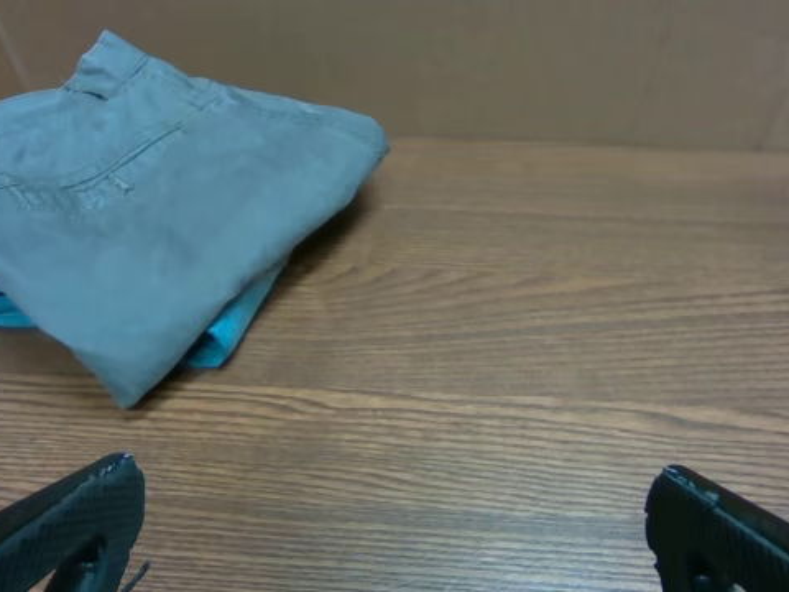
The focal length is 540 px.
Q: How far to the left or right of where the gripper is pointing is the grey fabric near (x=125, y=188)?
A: left: 17.5 centimetres
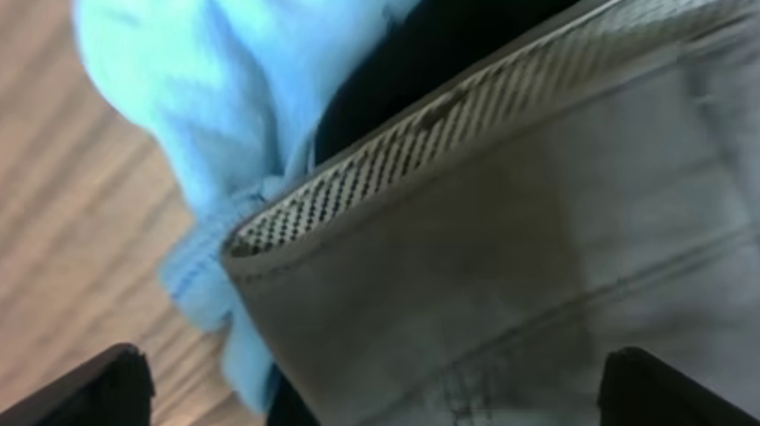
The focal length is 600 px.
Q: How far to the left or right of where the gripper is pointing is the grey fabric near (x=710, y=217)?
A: right: 5.7 centimetres
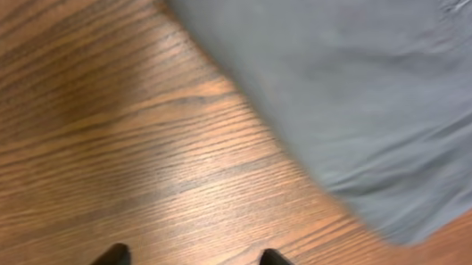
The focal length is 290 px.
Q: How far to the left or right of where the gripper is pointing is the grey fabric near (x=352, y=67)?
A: right: 11.7 centimetres
